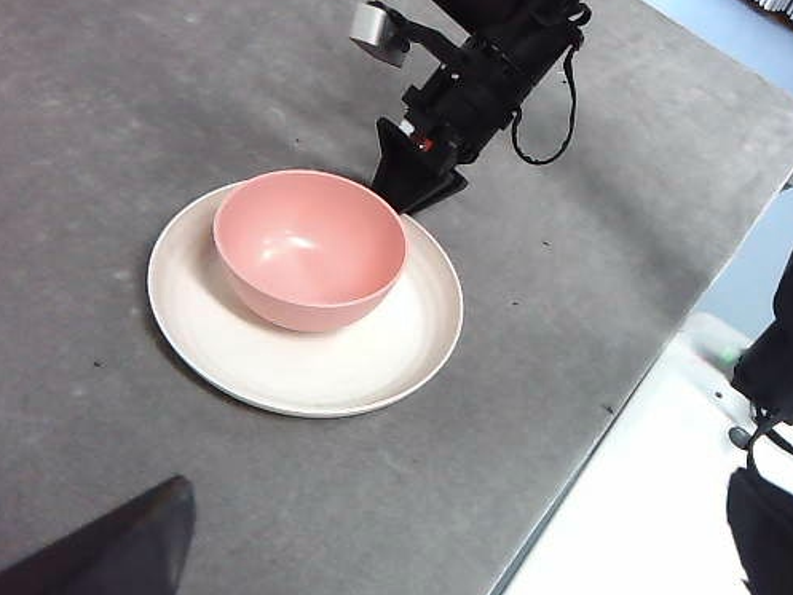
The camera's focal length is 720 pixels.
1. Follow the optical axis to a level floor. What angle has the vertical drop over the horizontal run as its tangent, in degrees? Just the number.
48
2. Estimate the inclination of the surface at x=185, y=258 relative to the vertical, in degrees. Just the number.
58
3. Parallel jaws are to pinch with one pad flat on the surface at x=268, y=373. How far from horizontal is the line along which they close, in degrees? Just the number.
84
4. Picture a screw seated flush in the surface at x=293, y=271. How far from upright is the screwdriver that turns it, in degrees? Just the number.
1
